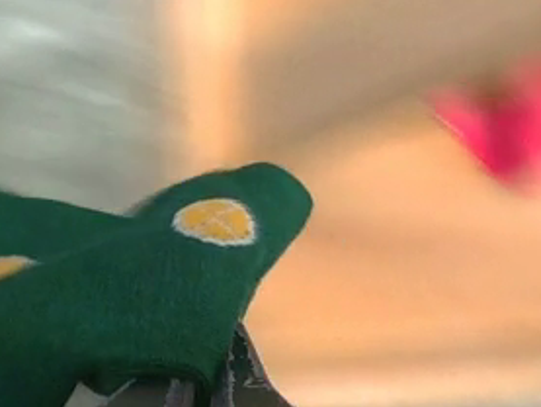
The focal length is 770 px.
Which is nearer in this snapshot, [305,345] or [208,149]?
[208,149]

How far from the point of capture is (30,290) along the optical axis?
0.134 meters

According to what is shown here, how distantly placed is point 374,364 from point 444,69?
0.703 ft

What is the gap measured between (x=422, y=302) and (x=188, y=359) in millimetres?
308

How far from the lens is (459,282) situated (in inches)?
16.69

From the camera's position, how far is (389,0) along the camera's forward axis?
0.221 meters

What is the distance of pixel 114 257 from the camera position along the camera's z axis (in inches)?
5.37

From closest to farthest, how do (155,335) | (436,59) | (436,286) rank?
(155,335) → (436,59) → (436,286)

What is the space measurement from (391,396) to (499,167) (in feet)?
0.592

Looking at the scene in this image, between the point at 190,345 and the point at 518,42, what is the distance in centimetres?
11.2

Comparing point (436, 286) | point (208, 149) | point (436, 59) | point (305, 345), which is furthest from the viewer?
point (436, 286)

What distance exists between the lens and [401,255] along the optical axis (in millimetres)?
404

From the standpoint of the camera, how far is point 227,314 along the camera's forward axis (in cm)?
12.8

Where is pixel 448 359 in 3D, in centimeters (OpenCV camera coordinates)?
(9.2, 8.1, 39.5)

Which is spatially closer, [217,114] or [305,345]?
[217,114]

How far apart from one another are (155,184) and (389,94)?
148mm

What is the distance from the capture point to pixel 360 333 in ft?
1.251

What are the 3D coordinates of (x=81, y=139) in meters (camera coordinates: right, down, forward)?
(-0.081, -0.027, 0.327)

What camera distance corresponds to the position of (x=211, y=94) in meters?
0.301

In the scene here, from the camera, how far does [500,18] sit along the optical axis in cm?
18.7

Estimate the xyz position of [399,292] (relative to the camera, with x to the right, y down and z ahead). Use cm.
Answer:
(6.7, 4.7, 39.9)

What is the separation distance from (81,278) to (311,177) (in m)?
0.256

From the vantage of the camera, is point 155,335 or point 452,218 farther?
point 452,218
